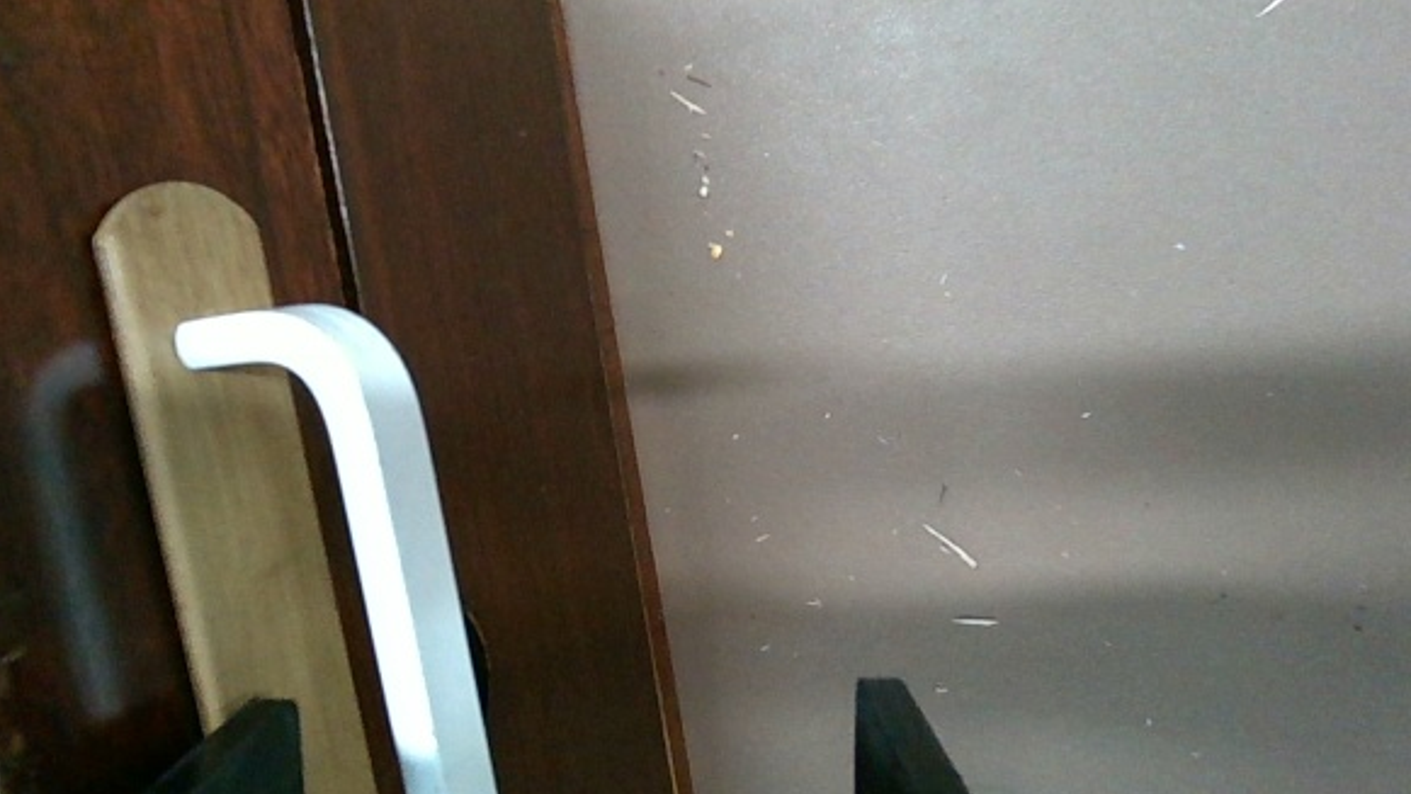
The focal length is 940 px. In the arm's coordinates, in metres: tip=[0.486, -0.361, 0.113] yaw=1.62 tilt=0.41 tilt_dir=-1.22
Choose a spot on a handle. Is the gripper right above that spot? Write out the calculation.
Handle: pixel (355, 377)
Spot straight below the gripper: (582, 713)
Offset right in the picture ≈ -0.017 m
Offset up in the picture ≈ 0.066 m
Picture right, in the arm's axes = (cos(yaw), sin(yaw)) = (cos(1.62), sin(1.62)) = (-0.049, 0.999)
Picture up, in the arm's axes = (-sin(yaw), cos(yaw)) = (-0.999, -0.049)
Move = offset right × picture right + offset up × picture up = -0.017 × (-0.049, 0.999) + 0.066 × (-0.999, -0.049) = (-0.065, -0.020) m
Target = tip + move = (0.486, -0.361) + (-0.065, -0.020) = (0.421, -0.381) m
Distance to move = √((-0.065)² + (-0.020)²) = 0.068 m
Lined up (within 0.02 m)? 0.068 ≥ 0.02, so no
